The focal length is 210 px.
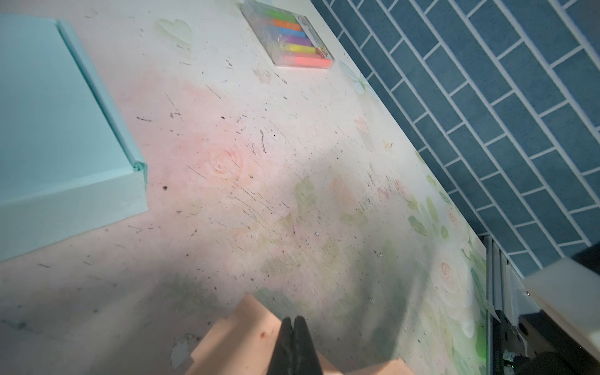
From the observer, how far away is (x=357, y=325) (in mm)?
208

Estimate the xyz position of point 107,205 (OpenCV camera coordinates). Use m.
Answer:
(-0.107, 0.000, 0.122)

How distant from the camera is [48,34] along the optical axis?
0.395 ft

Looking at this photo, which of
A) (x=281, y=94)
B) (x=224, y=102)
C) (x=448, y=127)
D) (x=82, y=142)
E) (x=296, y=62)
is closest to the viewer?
(x=82, y=142)

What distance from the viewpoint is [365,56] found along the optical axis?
0.53 m

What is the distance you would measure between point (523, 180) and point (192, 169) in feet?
2.08

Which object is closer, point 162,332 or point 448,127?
point 162,332

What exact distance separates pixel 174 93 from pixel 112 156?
115 mm

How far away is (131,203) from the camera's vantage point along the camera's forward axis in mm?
134

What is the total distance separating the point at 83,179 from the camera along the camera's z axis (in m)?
0.10

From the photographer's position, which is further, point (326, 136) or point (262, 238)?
point (326, 136)

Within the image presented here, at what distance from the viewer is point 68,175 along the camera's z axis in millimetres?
100

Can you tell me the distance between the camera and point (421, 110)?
19.90 inches

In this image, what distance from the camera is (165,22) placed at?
0.23m

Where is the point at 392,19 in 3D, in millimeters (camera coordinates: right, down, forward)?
(225, -388, 473)

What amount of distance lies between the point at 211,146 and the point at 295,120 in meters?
0.13

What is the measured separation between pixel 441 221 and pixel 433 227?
4.7 cm

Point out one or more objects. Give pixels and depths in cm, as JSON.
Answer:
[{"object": "teal box", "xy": [48, 113], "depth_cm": 10.6}]
